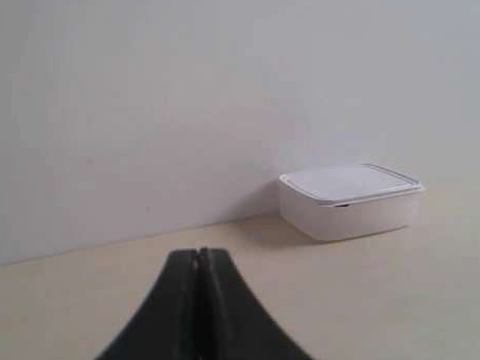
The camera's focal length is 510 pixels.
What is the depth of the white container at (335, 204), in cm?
70.7
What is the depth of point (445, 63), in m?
0.85
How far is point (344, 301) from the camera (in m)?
0.56
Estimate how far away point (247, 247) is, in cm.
69.3
